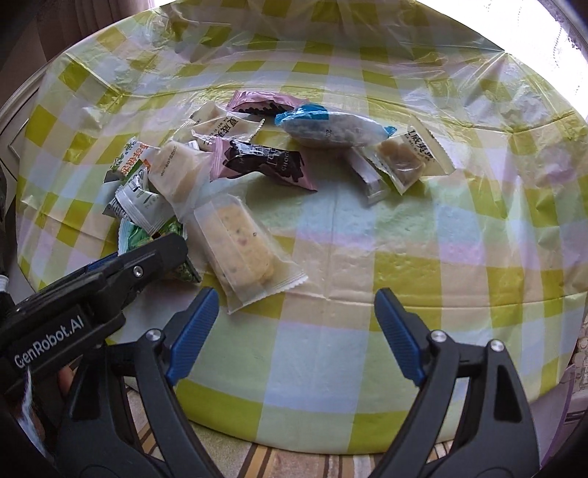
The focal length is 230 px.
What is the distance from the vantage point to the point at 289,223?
0.161 m

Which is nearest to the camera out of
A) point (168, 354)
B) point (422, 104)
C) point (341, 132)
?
point (168, 354)

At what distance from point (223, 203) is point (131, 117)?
0.273 m

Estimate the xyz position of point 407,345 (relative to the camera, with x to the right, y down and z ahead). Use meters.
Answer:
(0.041, 0.044, 0.069)

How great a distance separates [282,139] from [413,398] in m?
0.237

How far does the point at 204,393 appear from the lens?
10.4cm

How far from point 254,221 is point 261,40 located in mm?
437

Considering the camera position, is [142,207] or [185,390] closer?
[185,390]

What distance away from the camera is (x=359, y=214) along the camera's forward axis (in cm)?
16.5

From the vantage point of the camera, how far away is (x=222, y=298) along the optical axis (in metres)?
0.134

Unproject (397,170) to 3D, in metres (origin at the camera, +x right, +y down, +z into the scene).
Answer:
(0.084, -0.049, 0.172)

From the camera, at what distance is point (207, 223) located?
0.138m

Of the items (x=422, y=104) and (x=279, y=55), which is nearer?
(x=422, y=104)

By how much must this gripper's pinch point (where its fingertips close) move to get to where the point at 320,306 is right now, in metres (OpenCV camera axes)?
(0.013, 0.011, 0.004)

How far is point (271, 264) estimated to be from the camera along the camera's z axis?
13.1 cm

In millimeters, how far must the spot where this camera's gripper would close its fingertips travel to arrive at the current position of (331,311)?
25

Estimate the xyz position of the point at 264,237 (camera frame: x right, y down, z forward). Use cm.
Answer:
(-2.0, 0.5, 13.7)

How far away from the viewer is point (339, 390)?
0.355 ft

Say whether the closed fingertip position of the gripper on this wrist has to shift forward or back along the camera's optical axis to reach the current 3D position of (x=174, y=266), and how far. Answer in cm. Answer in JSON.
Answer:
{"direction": "back", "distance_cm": 2.1}

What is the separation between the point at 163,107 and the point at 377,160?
295mm

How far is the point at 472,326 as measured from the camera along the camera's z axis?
4.78 inches

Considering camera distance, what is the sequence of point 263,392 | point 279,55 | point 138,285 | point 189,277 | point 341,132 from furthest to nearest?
1. point 279,55
2. point 341,132
3. point 189,277
4. point 263,392
5. point 138,285

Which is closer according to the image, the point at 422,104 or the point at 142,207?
the point at 142,207

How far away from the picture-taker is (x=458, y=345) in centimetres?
6.1

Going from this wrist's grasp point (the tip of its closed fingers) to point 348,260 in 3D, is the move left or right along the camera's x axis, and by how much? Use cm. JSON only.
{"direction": "right", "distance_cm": 3.3}

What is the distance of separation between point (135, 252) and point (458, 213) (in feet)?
0.792

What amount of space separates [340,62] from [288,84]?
0.482 feet
